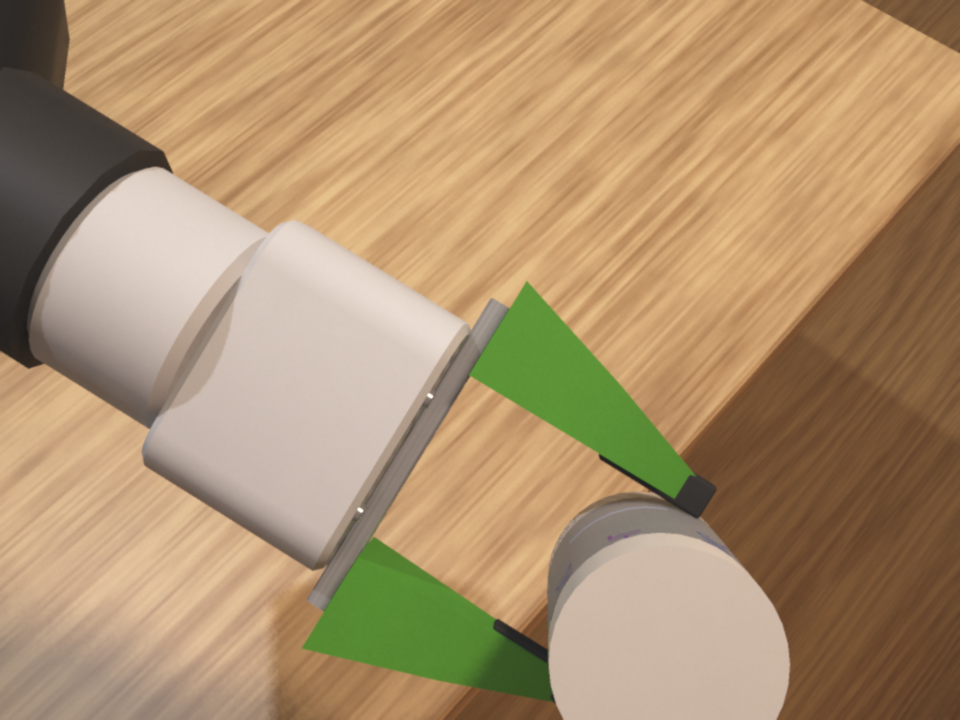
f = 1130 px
Prompt: From the camera, how far is the point at <43, 374>?
A) 1.800 m
B) 0.364 m
C) 0.621 m
D) 1.057 m
Response: C

Prompt: What is the depth value of the bottle at <658, 620>?
A) 0.242 m
B) 0.456 m
C) 0.858 m
D) 1.616 m
Response: A

Prompt: Which of the two, the point at <772, 394> or the point at <459, 199>, is further from the camera?
A) the point at <459, 199>
B) the point at <772, 394>
Response: B

Prompt: How far off is the point at <225, 296> from whoever took this picture?
A) 0.281 m
B) 0.526 m
Response: A

